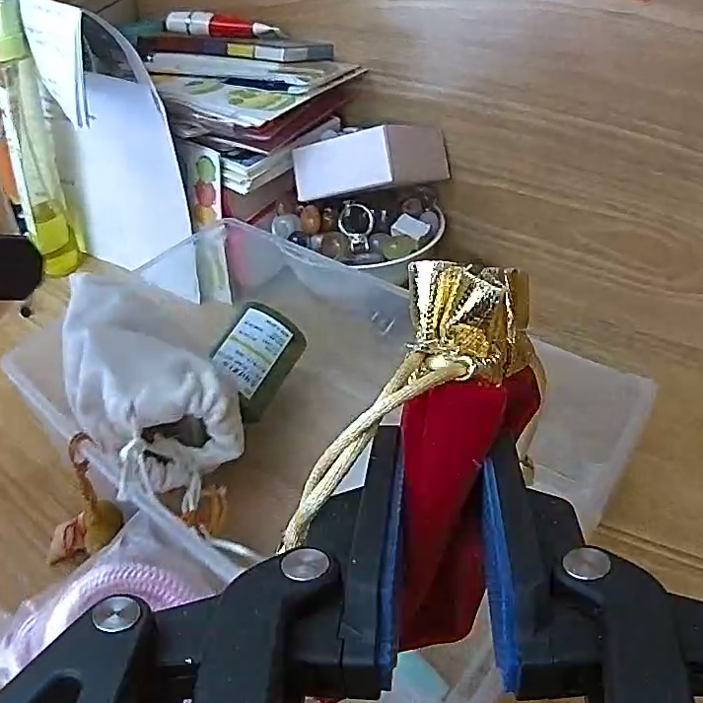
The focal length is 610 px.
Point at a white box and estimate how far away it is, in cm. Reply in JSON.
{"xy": [366, 160], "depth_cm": 34.6}
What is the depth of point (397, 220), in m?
0.378
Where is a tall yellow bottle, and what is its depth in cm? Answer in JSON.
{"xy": [36, 135], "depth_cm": 36.1}
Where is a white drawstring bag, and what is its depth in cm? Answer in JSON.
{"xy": [150, 390], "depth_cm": 22.0}
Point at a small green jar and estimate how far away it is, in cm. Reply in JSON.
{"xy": [256, 358], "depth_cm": 29.6}
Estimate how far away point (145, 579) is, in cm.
16.1
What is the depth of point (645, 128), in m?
0.331
